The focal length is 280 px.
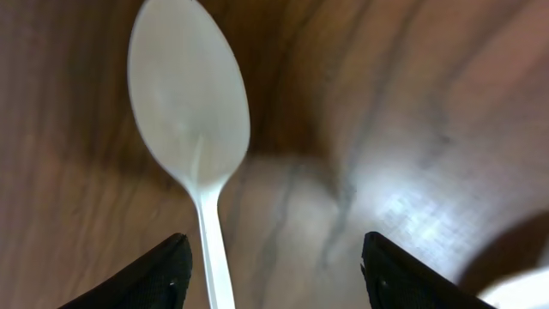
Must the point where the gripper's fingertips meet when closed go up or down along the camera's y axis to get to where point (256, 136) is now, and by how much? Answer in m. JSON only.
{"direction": "up", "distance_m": 0.041}

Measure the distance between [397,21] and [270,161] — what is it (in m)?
0.062

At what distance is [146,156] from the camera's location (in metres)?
0.107

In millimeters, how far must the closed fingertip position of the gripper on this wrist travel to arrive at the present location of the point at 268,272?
35

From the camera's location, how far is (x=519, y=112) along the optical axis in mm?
95

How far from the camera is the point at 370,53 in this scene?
9.0 cm

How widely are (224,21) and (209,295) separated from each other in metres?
0.117

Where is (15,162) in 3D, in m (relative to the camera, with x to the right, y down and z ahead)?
(-0.102, 0.004, 0.110)

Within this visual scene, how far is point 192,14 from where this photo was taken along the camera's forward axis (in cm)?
8.6

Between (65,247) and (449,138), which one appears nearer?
(449,138)

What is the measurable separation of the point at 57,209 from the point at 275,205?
0.093 metres

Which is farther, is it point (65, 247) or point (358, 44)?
point (65, 247)

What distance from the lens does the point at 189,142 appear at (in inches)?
3.89

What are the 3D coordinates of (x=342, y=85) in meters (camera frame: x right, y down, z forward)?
(0.024, -0.023, 0.094)

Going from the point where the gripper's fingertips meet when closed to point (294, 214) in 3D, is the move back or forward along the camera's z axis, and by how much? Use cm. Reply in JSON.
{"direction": "forward", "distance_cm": 1.8}

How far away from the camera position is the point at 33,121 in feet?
0.339

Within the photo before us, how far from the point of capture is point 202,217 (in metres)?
0.113

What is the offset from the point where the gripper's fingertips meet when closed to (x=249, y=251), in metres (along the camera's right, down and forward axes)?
(-0.010, 0.007, 0.026)

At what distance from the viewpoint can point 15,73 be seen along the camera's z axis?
0.097 metres

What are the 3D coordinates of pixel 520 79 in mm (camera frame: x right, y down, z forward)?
(82, -24, 91)

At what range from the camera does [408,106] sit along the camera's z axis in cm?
9.6

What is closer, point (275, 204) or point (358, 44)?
point (358, 44)

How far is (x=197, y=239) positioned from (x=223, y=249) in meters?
0.012

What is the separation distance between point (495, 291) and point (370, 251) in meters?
0.076

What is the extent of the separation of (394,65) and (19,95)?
0.435 ft
